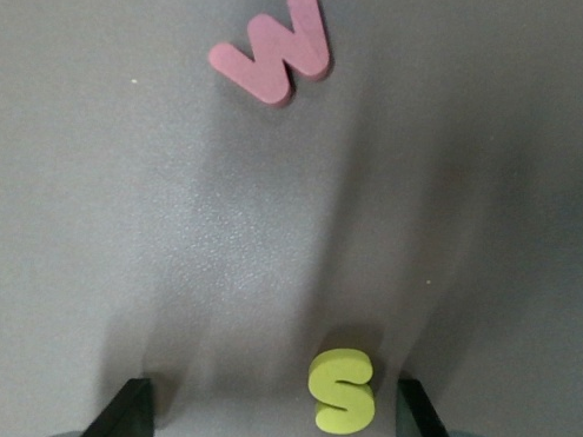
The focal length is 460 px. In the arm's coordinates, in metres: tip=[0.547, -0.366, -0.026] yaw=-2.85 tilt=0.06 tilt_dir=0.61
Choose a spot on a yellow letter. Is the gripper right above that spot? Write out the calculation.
Yellow letter: pixel (339, 372)
Going straight down, the gripper lands at: (274, 392)
Gap right in the image ≈ 0.023 m
Gap up in the image ≈ 0.018 m
Image right, in the arm's axes = (cos(yaw), sin(yaw)) = (cos(-2.85), sin(-2.85)) = (-0.958, -0.287)
Image up, in the arm's axes = (-sin(yaw), cos(yaw)) = (0.287, -0.958)
Move = gap right × image right + gap up × image up = 0.023 × (-0.958, -0.287) + 0.018 × (0.287, -0.958) = (-0.017, -0.024) m
New position = tip + move = (0.547, -0.366) + (-0.017, -0.024) = (0.530, -0.390) m
Distance to move = √((-0.017)² + (-0.024)²) = 0.029 m
Lined up (within 0.02 m)? 0.029 ≥ 0.02, so no
